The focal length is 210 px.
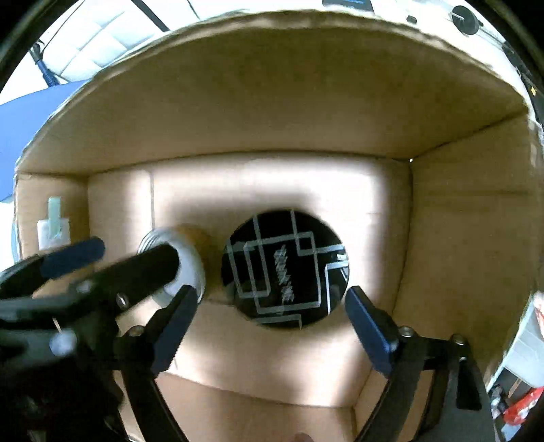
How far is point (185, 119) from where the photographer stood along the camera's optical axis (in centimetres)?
10.1

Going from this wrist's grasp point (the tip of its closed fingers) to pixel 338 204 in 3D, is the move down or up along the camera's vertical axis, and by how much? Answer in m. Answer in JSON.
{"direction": "up", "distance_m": 0.058}

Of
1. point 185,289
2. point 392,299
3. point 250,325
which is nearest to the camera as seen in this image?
point 185,289

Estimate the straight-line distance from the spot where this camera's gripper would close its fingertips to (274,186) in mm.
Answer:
85

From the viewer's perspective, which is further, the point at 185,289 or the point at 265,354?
the point at 265,354

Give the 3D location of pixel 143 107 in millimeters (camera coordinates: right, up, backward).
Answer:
(-63, 62, -79)

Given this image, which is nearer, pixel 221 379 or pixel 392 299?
pixel 392 299

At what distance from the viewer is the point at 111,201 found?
8.06 inches

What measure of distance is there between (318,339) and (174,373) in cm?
19.7

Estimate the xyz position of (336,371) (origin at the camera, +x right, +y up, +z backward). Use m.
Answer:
(0.070, -0.146, -0.177)

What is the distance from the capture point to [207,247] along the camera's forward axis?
0.609 feet

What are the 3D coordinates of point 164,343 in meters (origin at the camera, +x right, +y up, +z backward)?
(-0.042, -0.045, -0.069)

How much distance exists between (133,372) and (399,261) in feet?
0.64

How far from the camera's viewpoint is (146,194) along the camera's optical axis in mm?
194

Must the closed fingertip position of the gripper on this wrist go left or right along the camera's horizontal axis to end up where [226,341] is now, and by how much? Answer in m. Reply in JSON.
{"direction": "left", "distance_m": 0.045}

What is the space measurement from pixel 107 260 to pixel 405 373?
30.5 centimetres

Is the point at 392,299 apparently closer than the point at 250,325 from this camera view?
Yes

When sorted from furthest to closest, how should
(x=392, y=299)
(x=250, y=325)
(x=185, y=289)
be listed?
(x=250, y=325), (x=392, y=299), (x=185, y=289)

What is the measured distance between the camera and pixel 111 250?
212 millimetres

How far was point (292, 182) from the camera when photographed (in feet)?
0.55

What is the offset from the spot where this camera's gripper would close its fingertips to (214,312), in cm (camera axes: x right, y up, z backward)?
(-5.4, -4.3, -6.4)

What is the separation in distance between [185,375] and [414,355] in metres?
0.27

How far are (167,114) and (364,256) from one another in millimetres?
174

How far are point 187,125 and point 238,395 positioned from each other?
28.0 cm

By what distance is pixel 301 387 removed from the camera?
7.33 inches

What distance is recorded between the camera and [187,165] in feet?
0.60

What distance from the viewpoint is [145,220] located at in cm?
19.7
